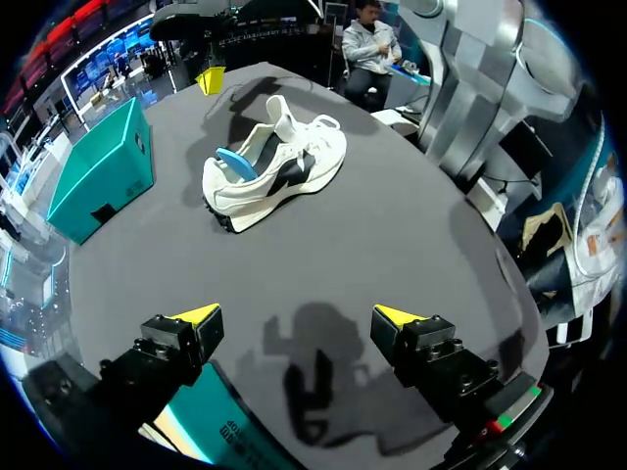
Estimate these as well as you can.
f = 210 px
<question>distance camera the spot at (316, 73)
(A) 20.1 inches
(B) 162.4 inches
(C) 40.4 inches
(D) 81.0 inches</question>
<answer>(D) 81.0 inches</answer>
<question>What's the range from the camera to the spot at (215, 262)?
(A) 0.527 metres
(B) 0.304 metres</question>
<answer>(B) 0.304 metres</answer>
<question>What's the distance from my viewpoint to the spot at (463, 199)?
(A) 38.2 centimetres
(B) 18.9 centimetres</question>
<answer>(A) 38.2 centimetres</answer>
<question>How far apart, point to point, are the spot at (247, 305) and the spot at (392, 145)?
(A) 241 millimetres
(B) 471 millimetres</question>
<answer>(B) 471 millimetres</answer>
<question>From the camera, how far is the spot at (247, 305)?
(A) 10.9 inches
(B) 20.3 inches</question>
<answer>(A) 10.9 inches</answer>
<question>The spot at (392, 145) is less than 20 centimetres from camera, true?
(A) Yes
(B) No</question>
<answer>(B) No</answer>
